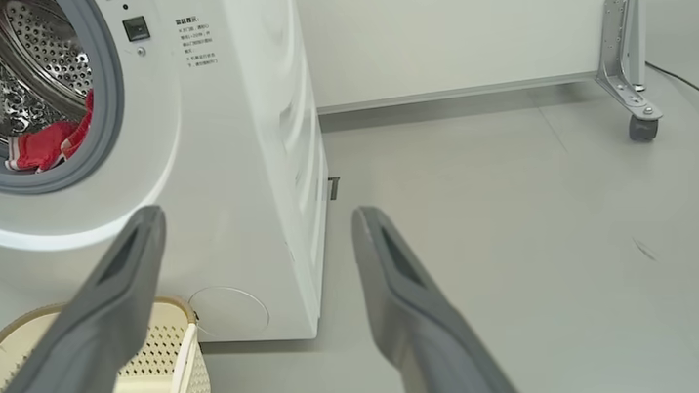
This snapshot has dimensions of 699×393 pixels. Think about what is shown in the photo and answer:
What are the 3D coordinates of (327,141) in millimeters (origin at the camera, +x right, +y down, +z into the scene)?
(-54, -128, 1130)

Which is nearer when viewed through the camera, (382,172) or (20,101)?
(20,101)

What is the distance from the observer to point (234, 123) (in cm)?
45.7

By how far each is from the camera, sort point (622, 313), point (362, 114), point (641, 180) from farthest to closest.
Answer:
point (362, 114), point (641, 180), point (622, 313)

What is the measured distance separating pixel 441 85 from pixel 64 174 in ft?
2.58

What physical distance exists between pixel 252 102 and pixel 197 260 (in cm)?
21.6

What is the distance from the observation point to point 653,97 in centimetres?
106.4

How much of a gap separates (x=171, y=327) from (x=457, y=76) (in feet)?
2.53

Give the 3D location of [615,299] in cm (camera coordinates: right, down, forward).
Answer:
(31.4, 12.6, 64.7)

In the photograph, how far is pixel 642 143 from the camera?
93.0 cm

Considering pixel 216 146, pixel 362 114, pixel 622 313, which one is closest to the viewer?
pixel 216 146

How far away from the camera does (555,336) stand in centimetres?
60.9

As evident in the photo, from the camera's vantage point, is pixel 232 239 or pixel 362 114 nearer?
pixel 232 239

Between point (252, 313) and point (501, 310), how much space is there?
0.32 meters

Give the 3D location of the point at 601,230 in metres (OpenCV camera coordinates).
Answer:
(0.348, 0.049, 0.759)

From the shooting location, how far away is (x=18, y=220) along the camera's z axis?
21.19 inches

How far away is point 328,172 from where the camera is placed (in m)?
1.02

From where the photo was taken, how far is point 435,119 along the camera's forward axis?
1.14 meters

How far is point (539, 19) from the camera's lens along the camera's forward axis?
1.01 m

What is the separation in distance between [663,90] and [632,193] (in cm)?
38.5

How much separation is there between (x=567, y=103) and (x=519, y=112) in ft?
0.31

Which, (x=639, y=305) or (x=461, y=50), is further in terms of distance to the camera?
(x=461, y=50)

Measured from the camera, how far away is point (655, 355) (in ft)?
1.88
